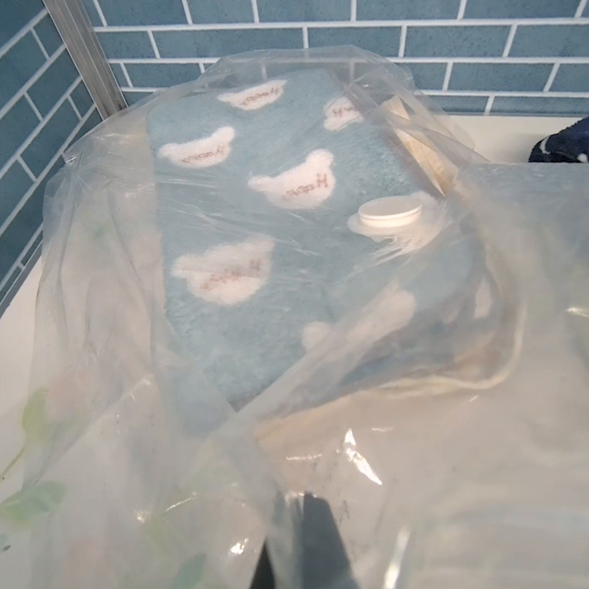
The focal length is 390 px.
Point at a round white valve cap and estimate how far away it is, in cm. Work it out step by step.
Pixel: (390, 212)
Edge pixels: (358, 214), (421, 210)
Size in pixels = sqrt((421 - 358)^2 + (214 - 210)^2) = 63 px
Actual size ≈ 4.7 cm
Depth = focal length * actual size / size in pixels = 390 * 4.7 / 63 = 29.1 cm
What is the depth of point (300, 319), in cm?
25.6
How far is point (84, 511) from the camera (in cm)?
29.0
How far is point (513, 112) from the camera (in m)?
0.519
